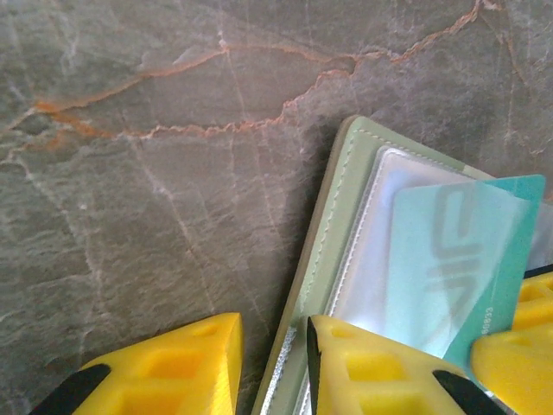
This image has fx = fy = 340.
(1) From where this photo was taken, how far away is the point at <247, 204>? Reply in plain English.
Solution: The distance between the lens and the point at <247, 204> is 8.4 cm.
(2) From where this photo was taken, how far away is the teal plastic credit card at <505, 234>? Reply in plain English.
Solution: The distance between the lens and the teal plastic credit card at <505, 234> is 11.5 cm.
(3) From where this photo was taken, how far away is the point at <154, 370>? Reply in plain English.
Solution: The distance between the lens and the point at <154, 370> is 6.9 cm.
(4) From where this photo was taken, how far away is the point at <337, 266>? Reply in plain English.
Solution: The distance between the lens and the point at <337, 266> is 9.3 cm.
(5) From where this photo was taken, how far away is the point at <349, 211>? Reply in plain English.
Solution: The distance between the lens and the point at <349, 211> is 8.9 cm.
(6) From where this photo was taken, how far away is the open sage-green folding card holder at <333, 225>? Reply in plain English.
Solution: The distance between the lens and the open sage-green folding card holder at <333, 225> is 8.9 cm.
